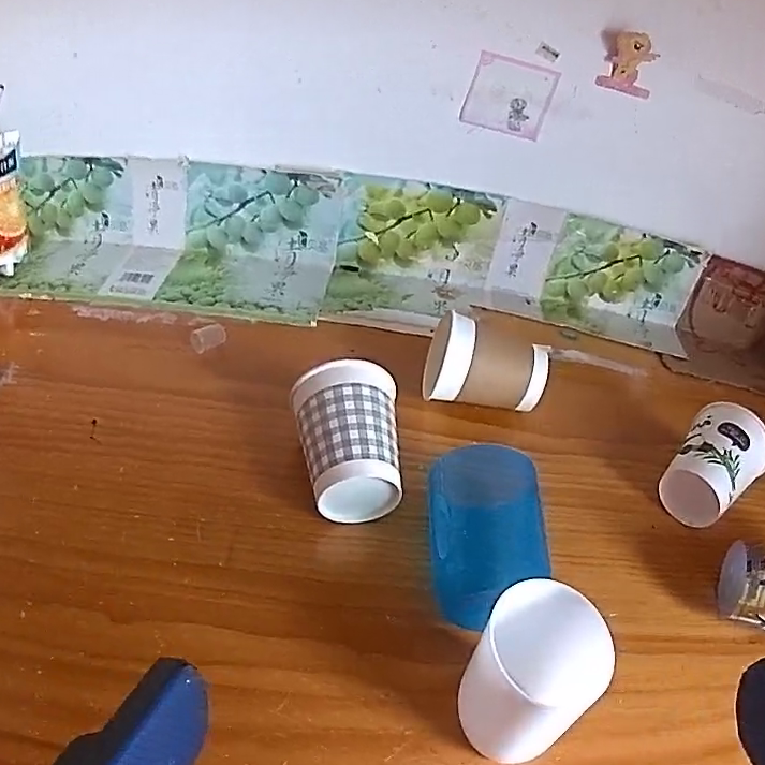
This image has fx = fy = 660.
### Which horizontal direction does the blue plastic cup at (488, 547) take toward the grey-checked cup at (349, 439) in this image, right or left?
left

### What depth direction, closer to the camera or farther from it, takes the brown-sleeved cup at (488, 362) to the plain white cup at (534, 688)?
closer

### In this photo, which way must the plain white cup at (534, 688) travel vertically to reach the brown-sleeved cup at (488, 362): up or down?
up

